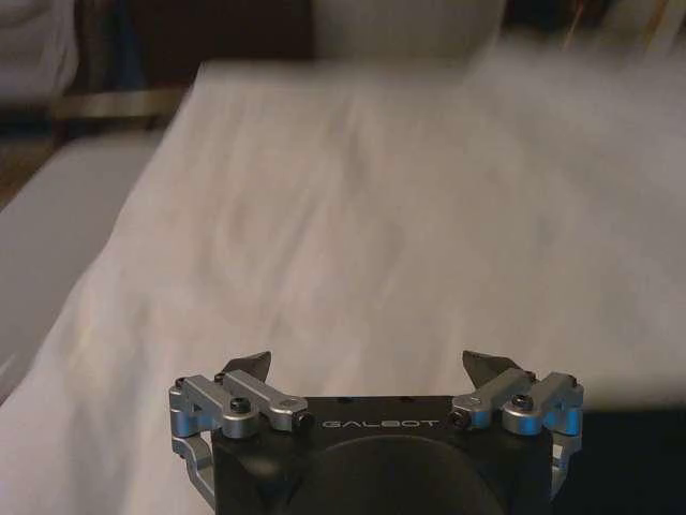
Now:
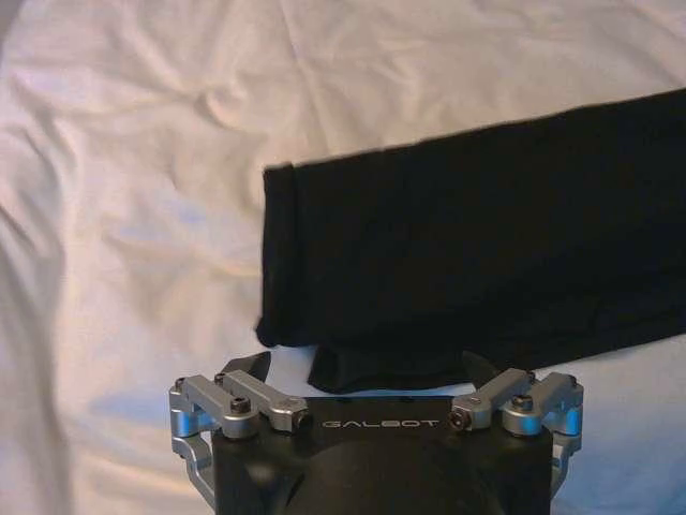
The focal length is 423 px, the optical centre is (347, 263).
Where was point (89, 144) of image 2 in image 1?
[189, 351]
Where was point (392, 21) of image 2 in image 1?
[448, 267]
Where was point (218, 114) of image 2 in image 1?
[301, 339]
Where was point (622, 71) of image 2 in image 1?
[647, 344]
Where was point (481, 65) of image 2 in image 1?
[525, 322]
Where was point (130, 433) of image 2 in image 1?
out of view
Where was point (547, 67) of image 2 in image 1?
[581, 331]
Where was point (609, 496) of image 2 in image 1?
out of view
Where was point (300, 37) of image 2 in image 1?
[372, 272]
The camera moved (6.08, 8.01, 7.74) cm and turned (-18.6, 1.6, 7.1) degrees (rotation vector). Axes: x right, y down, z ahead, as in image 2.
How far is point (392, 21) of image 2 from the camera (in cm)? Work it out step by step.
In image 1: (448, 267)
Lens distortion: small
With the camera's turn undone = (448, 267) rotated by (18.6, -1.6, -7.1) degrees = (432, 113)
Shift in y = 113 - 21 = 92 px
Pixels from centre = 113 - 263 = -150 px
Depth = (focal length * move down - pixels from centre * move ahead) / shift = (423 * 8.01 - (-150) * 7.74) / 92 = (3388.23 - (-1161)) / 92 = 4549.23 / 92 = 49.4 cm
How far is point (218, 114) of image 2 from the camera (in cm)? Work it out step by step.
In image 1: (301, 339)
Lens distortion: small
With the camera's turn undone = (301, 339) rotated by (18.6, -1.6, -7.1) degrees = (290, 207)
Shift in y = 207 - 114 = 93 px
Pixels from centre = 207 - 263 = -56 px
Depth = (focal length * move down - pixels from centre * move ahead) / shift = (423 * 8.01 - (-56) * 7.74) / 93 = (3388.23 - (-433.44)) / 93 = 3821.67 / 93 = 41.1 cm
